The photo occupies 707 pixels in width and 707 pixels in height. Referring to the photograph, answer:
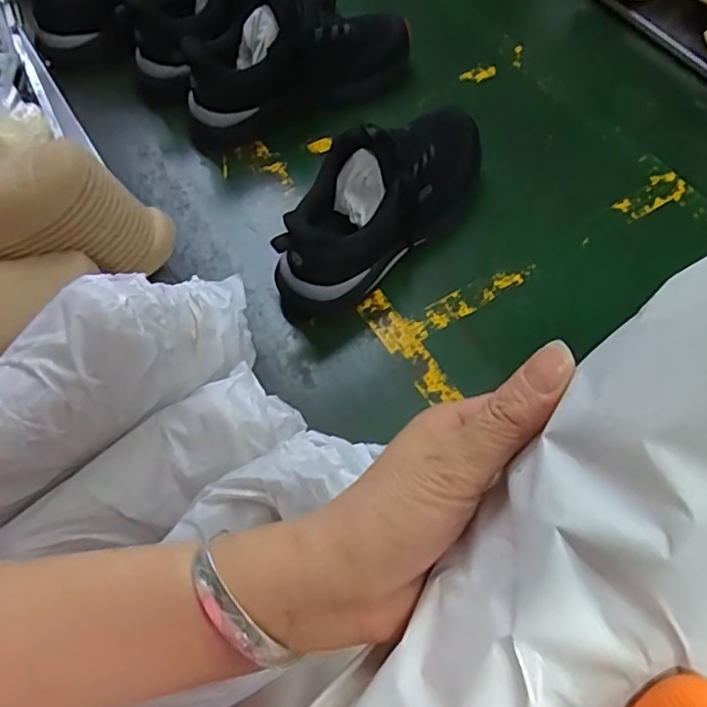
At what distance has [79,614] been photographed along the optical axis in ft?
0.772

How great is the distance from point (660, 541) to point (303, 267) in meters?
0.490

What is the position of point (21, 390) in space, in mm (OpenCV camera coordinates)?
(-234, 26, 431)

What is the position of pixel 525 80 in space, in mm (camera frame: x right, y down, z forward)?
(242, -385, 861)

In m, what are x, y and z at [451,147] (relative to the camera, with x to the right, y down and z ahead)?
(0.110, -0.232, 0.690)

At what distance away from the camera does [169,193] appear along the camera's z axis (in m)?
0.765

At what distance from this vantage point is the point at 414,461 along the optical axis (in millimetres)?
227

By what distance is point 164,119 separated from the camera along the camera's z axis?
2.744 feet

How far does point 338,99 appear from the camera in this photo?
813 millimetres

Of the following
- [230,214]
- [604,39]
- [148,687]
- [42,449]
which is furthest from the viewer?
[604,39]

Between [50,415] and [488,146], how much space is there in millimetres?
649

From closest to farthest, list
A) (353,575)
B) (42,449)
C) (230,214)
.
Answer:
(353,575) → (42,449) → (230,214)

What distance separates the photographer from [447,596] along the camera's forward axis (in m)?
0.210

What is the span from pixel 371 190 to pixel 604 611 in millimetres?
520

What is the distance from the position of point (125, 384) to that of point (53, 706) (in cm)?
23.5

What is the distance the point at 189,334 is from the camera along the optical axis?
0.487 metres

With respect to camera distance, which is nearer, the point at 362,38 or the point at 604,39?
the point at 362,38

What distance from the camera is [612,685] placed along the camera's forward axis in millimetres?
171

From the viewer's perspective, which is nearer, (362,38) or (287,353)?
(287,353)

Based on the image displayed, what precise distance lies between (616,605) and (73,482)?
0.412 meters

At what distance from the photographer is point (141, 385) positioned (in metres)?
0.452

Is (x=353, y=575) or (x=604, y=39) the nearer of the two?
(x=353, y=575)

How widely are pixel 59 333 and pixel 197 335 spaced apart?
103 millimetres
